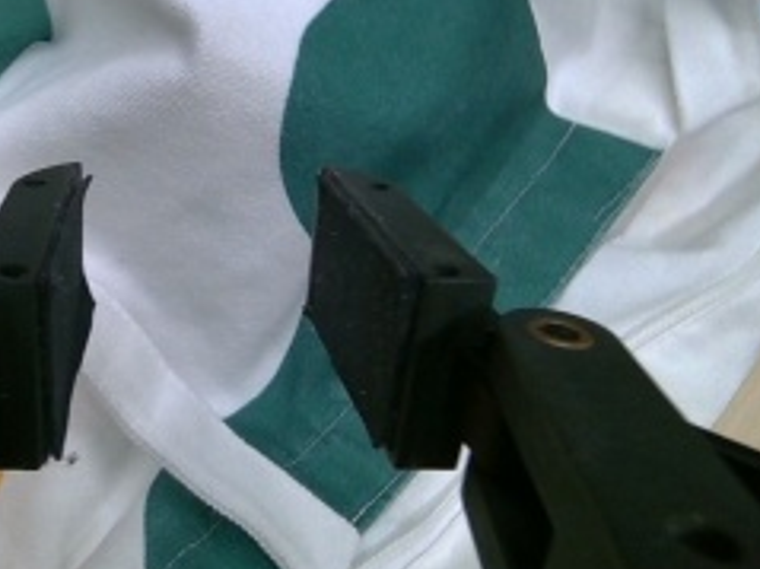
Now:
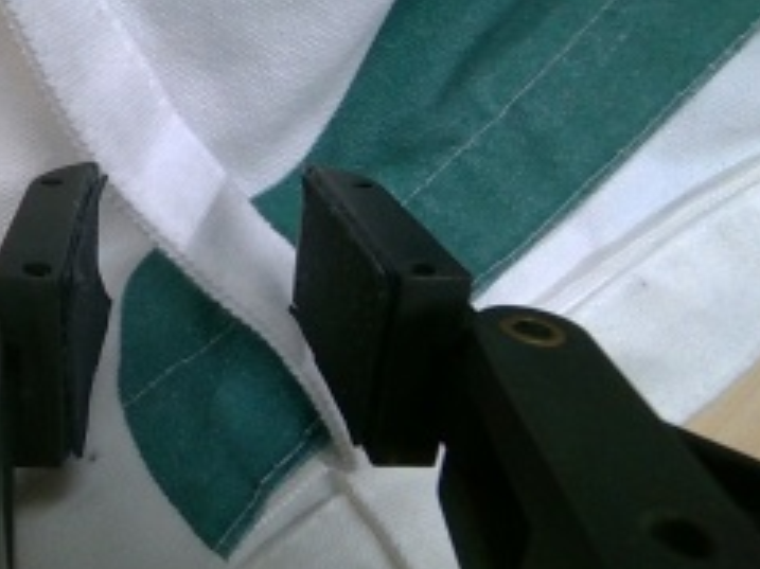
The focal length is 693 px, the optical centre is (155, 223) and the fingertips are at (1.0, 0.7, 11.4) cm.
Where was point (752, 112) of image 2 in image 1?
[606, 308]
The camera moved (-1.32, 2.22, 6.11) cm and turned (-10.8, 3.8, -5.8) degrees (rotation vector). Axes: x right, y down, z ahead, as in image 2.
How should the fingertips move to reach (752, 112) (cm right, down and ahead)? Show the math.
Match in image 1: (606, 308)
Lens distortion: small
Corrected for the turn = (606, 308) rotated by (10.8, -3.8, 5.8) degrees = (535, 217)
Shift in x = 535 - 752 = -217 px
Pixels from centre = 535 - 155 = 380 px
Depth = (focal length * move right - pixels from centre * move ahead) / shift = (693 * (-1.32) - 380 * 6.11) / (-217) = (-914.76 - 2321.8) / (-217) = -3236.56 / (-217) = 14.9 cm
Right of the camera: about 13.0 cm
Down from the camera: about -2.4 cm
From the fingertips = (right, down, depth) - fingertips = (13.0, -2.4, 14.9) - (1.0, 0.7, 11.4) = (12.0, -3.1, 3.5) cm
Would the fingertips close on that exact spot? no
